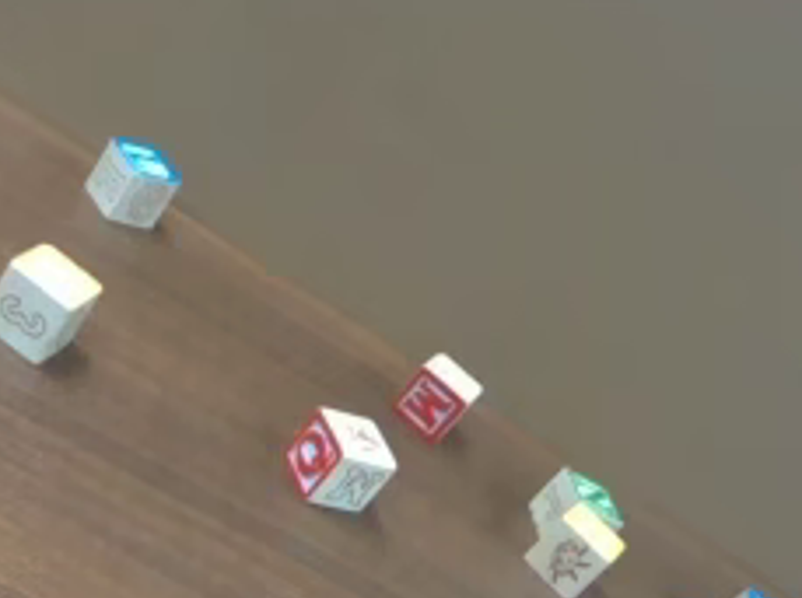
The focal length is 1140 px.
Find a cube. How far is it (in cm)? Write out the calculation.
Location: (43, 295)
Endpoints: (8, 344), (70, 264)
Size in pixels = √((70 − 8)² + (344 − 264)²) = 101 px
Real size ≈ 3.8 cm
Distance = focal length × real size ÷ size in pixels = 1140 × 3.8 ÷ 101 = 42.9 cm
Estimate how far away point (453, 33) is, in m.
0.57
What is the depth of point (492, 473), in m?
0.59
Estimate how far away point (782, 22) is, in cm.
54.9
